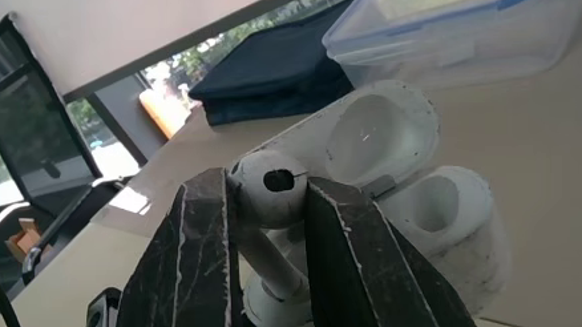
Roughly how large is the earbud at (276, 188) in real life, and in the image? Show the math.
Physical size ≈ 1.6 cm
Edges: (250, 153), (299, 219)
Size in the image = √((299 − 250)² + (219 − 153)²) = 82 px
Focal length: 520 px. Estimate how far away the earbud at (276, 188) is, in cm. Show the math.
Distance = focal length × physical size / size in the image = 520 × 1.6 / 82 = 10.1 cm
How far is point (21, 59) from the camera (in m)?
1.278
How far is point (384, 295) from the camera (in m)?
0.063
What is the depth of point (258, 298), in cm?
10.7
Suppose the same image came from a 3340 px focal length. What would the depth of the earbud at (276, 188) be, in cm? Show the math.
Distance = focal length × physical size / size in the image = 3340 × 1.6 / 82 = 65.2 cm
